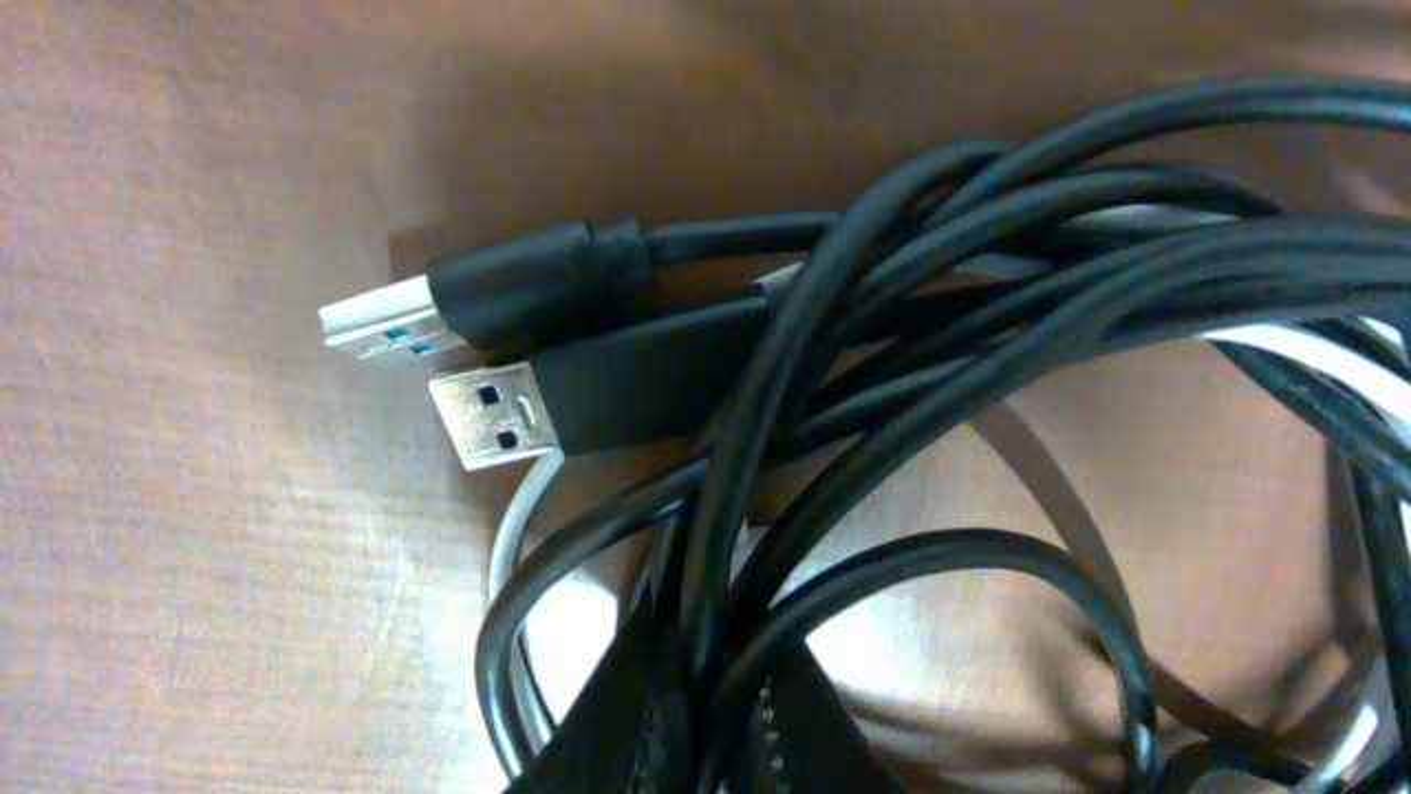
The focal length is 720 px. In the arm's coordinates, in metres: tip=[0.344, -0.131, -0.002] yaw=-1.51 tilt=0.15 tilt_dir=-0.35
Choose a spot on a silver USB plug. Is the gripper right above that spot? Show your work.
Silver USB plug: pixel (488, 398)
Going straight down, the gripper lands at: (702, 651)
Offset right in the picture ~ -0.026 m
Offset up in the picture ~ 0.035 m
Picture right, in the arm's axes = (cos(yaw), sin(yaw)) = (cos(-1.51), sin(-1.51)) = (0.061, -0.998)
Picture up, in the arm's axes = (-sin(yaw), cos(yaw)) = (0.998, 0.061)
Move = offset right * picture right + offset up * picture up = -0.026 * (0.061, -0.998) + 0.035 * (0.998, 0.061) = (0.033, 0.028) m
Target = tip + move = (0.344, -0.131) + (0.033, 0.028) = (0.377, -0.103) m
Distance to move = sqrt(0.033**2 + 0.028**2) = 0.043 m
Lined up (within 0.02 m)? 0.043 >= 0.02, so no
